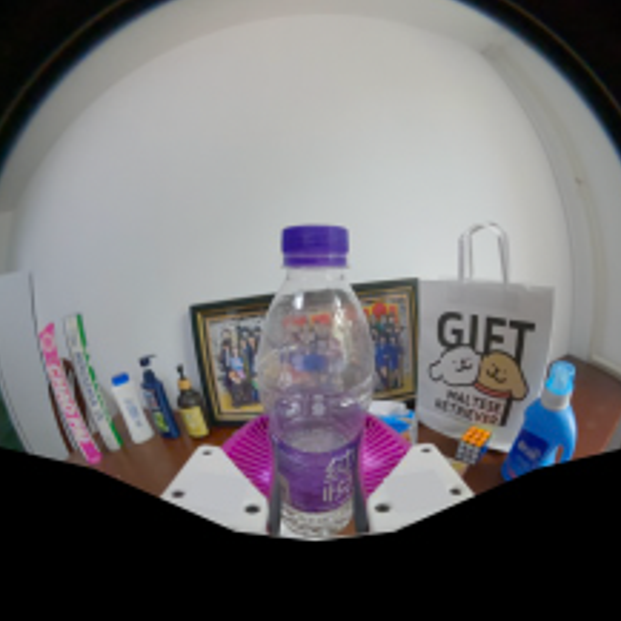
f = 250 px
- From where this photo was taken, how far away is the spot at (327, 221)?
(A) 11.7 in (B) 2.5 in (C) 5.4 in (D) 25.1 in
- (D) 25.1 in
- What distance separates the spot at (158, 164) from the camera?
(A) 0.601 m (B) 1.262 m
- (A) 0.601 m
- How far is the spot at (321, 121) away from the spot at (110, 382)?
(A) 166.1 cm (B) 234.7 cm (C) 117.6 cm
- (C) 117.6 cm
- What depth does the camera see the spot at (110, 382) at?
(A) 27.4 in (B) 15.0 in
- (A) 27.4 in
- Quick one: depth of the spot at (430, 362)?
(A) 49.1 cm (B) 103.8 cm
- (A) 49.1 cm
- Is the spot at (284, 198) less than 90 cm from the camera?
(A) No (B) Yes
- (B) Yes
